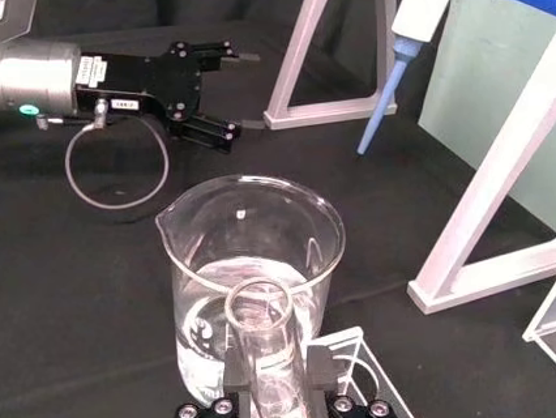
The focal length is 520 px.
Q1. If you measured from the camera, would point (x=533, y=25) or point (x=16, y=127) be closer? Reply in plain English.
A1. Should be point (x=16, y=127).

Q2. What's the range from the camera to point (x=471, y=45)? Reply in plain English.
A2. About 88.6 cm.

Q3. Point (x=120, y=301) nearer to the lens than point (x=238, y=30)? Reply YES or NO.
A3. YES

Q4. Give me the depth of point (x=426, y=349). Reply in plain English.
A4. Somewhere near 37.4 cm.

Q5. depth from camera for point (x=473, y=99)
Reply in plain English.
A5. I'd say 91.9 cm.

Q6. What is the direct line distance between point (x=238, y=30) and point (x=120, y=301)? Reply in plain English.
A6. 57.9 cm or so.

